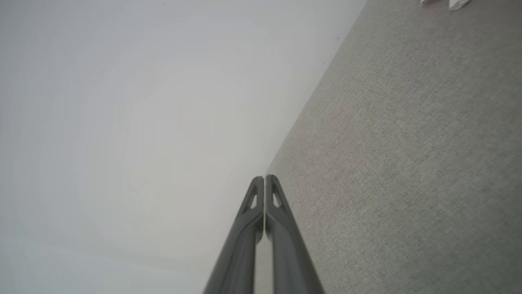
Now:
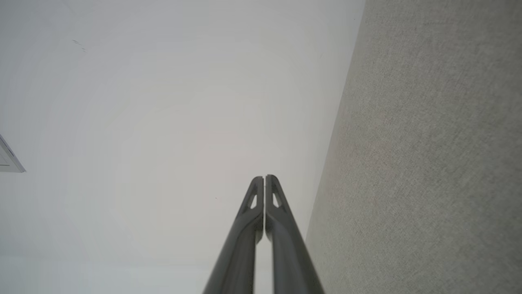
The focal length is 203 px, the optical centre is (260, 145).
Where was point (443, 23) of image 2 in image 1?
[381, 95]
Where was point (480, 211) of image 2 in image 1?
[367, 235]
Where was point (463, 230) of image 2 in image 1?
[353, 247]
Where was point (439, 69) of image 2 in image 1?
[368, 126]
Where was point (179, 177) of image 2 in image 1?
[109, 148]
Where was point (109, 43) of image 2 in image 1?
out of view
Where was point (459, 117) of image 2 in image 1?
[371, 164]
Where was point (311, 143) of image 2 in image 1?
[256, 155]
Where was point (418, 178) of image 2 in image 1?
[333, 203]
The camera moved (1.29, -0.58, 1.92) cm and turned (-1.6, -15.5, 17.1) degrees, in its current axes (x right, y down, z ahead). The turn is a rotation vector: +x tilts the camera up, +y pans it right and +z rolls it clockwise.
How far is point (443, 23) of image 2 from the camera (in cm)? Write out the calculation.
In image 1: (381, 95)
Lens distortion: too large to triangulate
Depth ≈ 15.5 cm
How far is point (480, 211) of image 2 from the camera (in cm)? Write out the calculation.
In image 1: (367, 235)
Lens distortion: too large to triangulate
Depth ≈ 12.3 cm
